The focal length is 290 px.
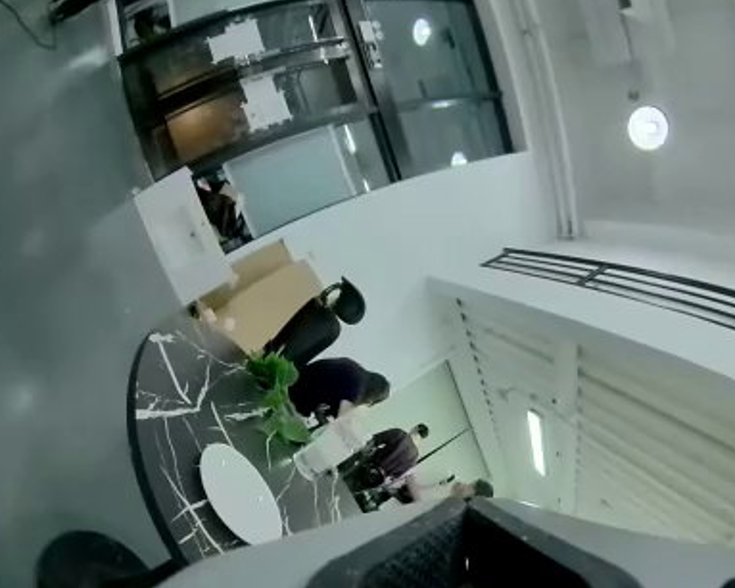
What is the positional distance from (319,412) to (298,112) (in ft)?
10.76

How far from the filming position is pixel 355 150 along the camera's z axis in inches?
141.53

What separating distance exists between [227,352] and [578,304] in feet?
7.06

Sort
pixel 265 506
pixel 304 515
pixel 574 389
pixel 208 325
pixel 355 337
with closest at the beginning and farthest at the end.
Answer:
pixel 265 506
pixel 304 515
pixel 208 325
pixel 574 389
pixel 355 337

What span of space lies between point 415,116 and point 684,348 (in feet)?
12.89

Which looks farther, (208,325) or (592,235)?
(592,235)

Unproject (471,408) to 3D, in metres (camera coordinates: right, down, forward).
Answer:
(1.649, 1.875, 4.307)

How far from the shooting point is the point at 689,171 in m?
2.26

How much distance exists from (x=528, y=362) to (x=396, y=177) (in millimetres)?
2770

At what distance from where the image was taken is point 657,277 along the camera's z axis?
1886mm

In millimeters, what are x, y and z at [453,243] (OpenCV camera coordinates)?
(1086, -691, 3719)

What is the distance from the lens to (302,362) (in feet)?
4.27

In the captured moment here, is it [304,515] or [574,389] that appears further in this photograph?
[574,389]

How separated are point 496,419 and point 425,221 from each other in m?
3.38

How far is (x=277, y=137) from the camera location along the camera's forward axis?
328.4 centimetres

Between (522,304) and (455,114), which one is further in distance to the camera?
(455,114)

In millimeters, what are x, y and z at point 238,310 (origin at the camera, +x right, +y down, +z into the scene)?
(-1246, 126, 2904)

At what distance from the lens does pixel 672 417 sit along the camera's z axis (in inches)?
47.49

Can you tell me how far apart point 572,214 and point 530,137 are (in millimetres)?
1319

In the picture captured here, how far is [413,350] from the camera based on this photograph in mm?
3790

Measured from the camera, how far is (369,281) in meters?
3.49

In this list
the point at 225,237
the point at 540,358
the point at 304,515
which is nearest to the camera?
the point at 304,515

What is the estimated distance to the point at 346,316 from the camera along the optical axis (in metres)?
1.42
